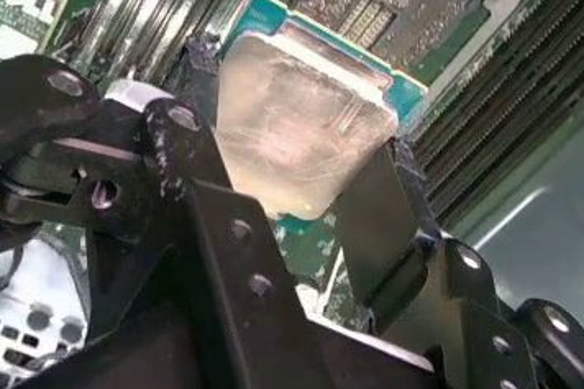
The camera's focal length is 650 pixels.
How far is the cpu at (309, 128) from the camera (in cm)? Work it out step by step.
True span ≈ 4.0 cm
Edge pixels: (218, 73), (364, 161)
Span in the image = √((364 - 218)² + (161 - 73)²) = 170 px
Distance from the camera = focal length · true span / span in the image = 650 · 4.0 / 170 = 15.3 cm
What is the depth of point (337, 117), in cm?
14.5
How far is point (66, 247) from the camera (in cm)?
25.1
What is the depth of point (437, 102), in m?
0.228
